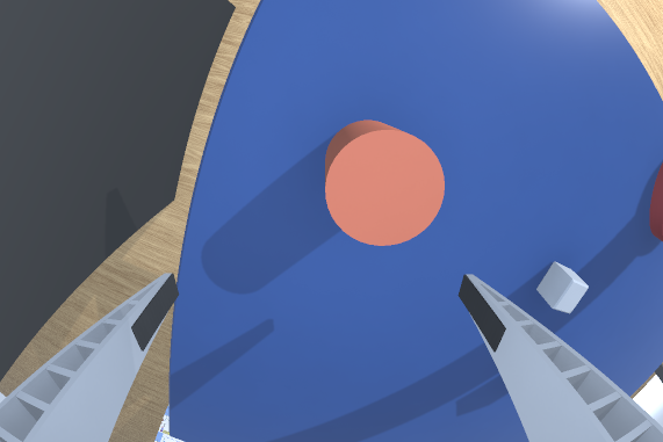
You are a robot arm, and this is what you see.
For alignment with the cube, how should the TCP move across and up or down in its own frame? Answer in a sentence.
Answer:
The offset is 15.8 centimeters to the right and 3.1 centimeters down.
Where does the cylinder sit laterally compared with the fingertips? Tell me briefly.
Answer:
Close to 2.1 centimeters to the right.
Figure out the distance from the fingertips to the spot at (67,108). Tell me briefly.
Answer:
My estimate: 40.6 centimeters.
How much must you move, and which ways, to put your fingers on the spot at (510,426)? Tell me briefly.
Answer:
24.9 centimeters to the right, 27.7 centimeters down and 6.9 centimeters forward.
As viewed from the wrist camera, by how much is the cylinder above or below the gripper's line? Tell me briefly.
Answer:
Looks like 3.3 centimeters up.
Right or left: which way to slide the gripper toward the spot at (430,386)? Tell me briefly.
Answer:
Hmm, right.
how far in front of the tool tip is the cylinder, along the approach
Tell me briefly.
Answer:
That'd be 1.0 centimeters.
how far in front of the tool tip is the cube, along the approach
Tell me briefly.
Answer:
Roughly 3.7 centimeters.
